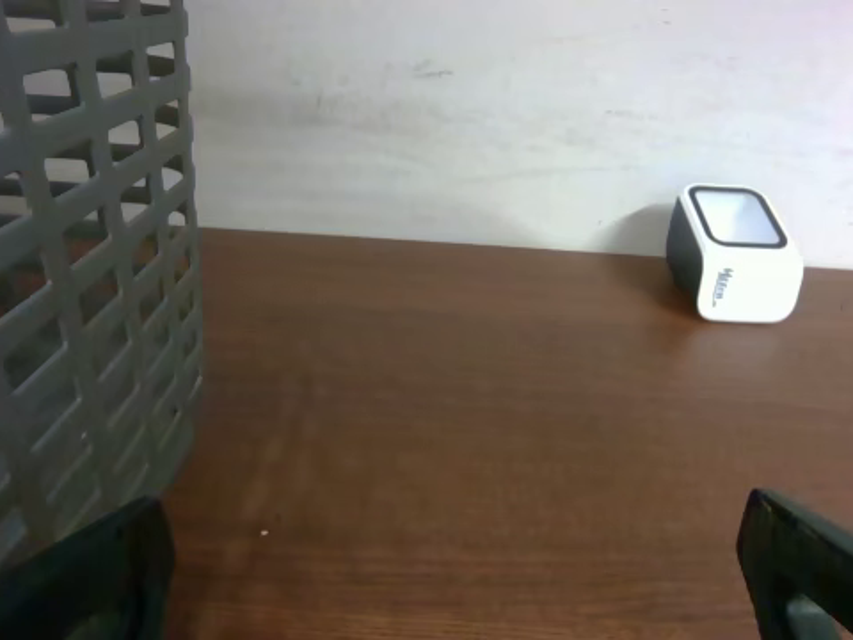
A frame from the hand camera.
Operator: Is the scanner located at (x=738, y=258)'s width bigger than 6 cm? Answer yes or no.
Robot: Yes
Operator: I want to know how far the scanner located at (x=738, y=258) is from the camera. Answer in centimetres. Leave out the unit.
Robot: 48.8
